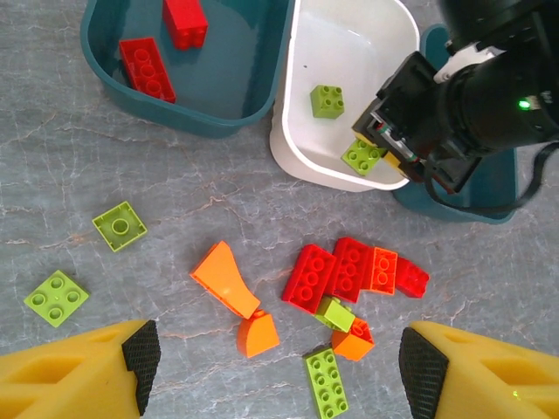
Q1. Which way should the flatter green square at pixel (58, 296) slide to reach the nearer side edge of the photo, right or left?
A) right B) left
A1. B

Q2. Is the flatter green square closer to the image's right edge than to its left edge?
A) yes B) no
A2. B

